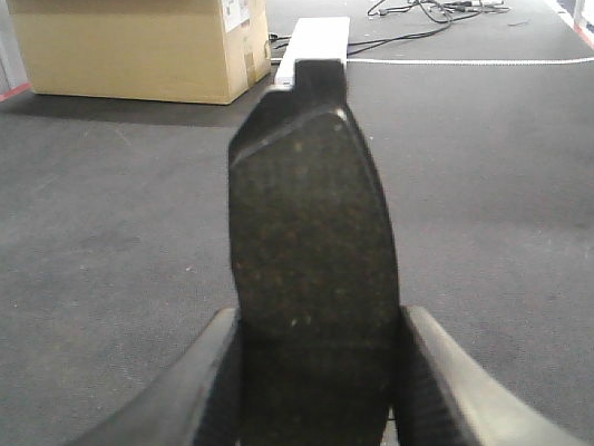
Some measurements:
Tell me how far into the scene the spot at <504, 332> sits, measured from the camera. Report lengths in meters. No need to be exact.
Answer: Around 0.49 m.
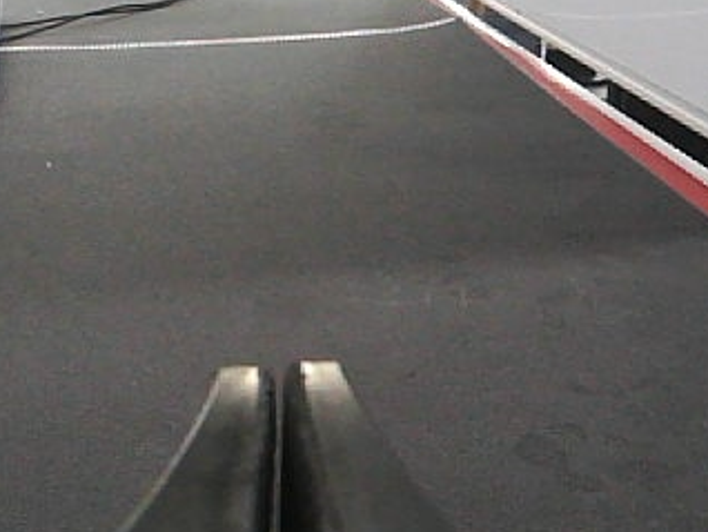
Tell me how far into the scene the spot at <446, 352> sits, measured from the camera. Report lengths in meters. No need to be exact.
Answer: Around 0.57 m.
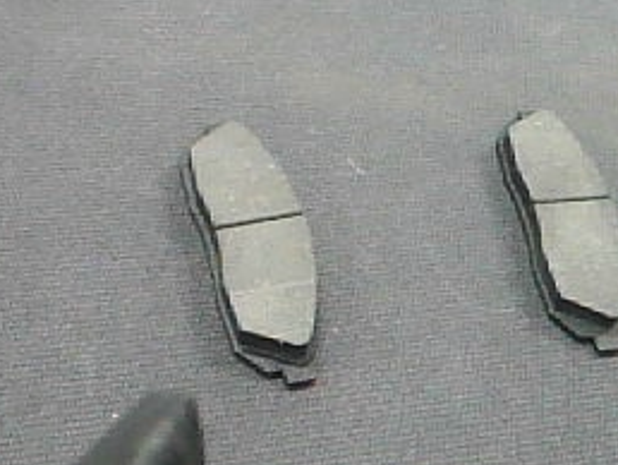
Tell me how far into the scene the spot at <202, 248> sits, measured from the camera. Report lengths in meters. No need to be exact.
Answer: Around 0.43 m.
